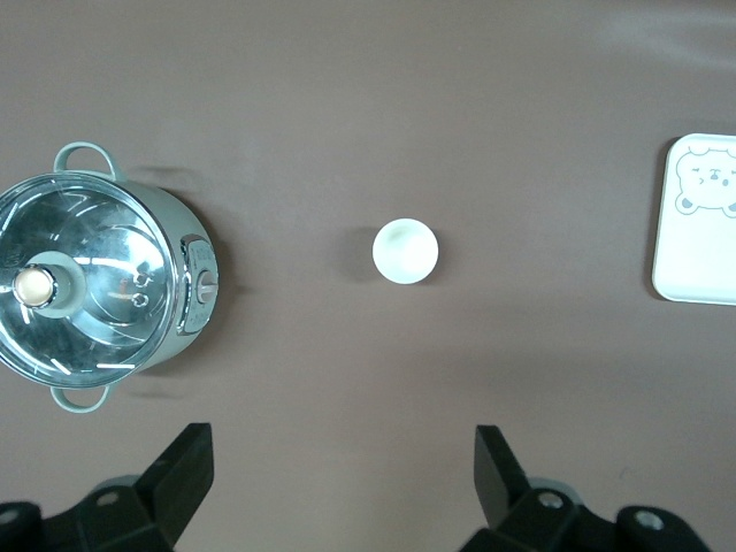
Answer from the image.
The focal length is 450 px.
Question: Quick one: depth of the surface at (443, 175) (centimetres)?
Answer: around 60.1cm

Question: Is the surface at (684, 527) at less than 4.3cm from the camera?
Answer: no

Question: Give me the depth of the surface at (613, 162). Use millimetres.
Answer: around 593mm

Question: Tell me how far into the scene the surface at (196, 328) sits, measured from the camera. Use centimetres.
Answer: around 55.6cm

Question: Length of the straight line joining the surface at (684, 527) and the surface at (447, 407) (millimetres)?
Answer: around 547mm

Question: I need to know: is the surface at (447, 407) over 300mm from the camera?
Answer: yes

